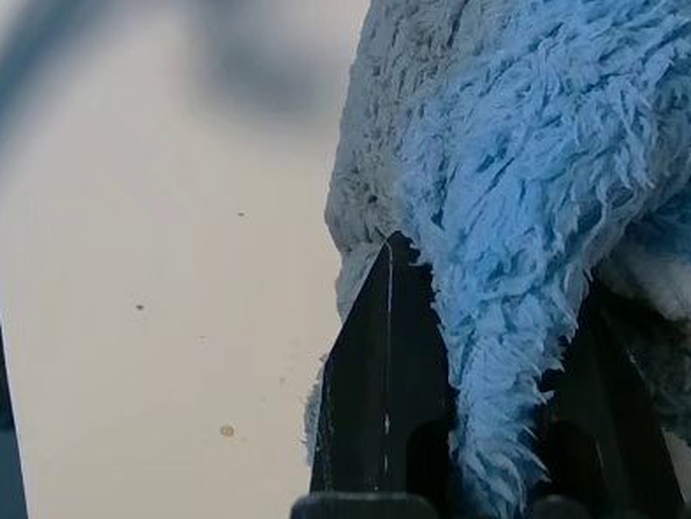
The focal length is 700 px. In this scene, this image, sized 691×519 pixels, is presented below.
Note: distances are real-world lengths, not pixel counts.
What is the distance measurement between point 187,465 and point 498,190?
11.4cm

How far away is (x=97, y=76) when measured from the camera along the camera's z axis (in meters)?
0.26

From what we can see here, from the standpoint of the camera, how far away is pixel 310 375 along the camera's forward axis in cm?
15.1

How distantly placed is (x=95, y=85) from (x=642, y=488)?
24.1 centimetres

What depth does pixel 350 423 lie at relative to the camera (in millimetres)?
77

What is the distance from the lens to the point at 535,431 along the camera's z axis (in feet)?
0.24

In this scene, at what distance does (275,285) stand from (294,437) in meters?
0.04

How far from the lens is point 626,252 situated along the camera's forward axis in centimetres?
9.7

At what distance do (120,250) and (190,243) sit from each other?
0.03 meters

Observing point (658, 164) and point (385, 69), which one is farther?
point (385, 69)

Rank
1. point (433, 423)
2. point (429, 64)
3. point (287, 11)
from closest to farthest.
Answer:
1. point (433, 423)
2. point (429, 64)
3. point (287, 11)

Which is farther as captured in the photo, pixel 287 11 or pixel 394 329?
pixel 287 11

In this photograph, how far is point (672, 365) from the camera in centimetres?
10.0

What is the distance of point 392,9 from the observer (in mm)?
115

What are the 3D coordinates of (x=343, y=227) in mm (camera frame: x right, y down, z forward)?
(0, -6, 127)

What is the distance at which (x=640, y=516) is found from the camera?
61 millimetres

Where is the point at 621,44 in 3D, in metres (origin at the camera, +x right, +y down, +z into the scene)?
(0.034, -0.027, 0.081)

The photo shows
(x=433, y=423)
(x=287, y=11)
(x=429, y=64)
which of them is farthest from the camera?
(x=287, y=11)

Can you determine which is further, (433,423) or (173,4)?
(173,4)

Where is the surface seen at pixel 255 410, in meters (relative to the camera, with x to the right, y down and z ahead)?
(-0.019, 0.033, 0.157)

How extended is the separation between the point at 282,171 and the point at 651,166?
11.5cm

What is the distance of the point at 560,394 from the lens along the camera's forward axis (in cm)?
7.7

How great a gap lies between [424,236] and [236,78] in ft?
0.44
